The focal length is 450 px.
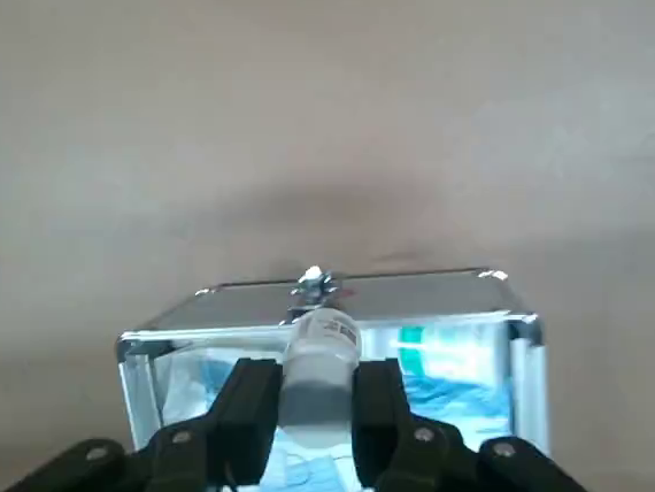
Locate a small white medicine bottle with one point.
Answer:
[320,346]

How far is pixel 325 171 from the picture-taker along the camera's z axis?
35.3 centimetres

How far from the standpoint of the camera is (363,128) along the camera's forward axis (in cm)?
34.1

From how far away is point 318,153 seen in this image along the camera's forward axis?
0.352 meters

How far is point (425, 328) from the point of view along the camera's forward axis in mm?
252

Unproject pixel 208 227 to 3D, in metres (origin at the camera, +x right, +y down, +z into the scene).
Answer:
(-0.101, -0.016, 0.381)

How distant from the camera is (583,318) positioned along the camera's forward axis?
33.0 cm

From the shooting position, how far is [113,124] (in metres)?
0.385

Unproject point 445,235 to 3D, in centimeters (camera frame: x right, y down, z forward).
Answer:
(9.2, -0.9, 34.2)

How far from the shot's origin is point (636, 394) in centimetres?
33.1

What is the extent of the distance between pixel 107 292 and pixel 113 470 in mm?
355

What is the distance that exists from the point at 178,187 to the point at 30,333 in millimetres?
217

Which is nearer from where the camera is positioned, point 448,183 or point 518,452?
point 518,452

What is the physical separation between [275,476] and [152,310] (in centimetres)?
19.9

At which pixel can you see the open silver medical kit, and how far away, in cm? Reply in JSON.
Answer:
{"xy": [499, 340], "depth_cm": 23.8}

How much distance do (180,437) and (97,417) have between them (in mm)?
405

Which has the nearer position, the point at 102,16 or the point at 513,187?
the point at 513,187

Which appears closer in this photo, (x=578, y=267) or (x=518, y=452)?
(x=518, y=452)

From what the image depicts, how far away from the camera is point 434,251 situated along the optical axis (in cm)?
34.5
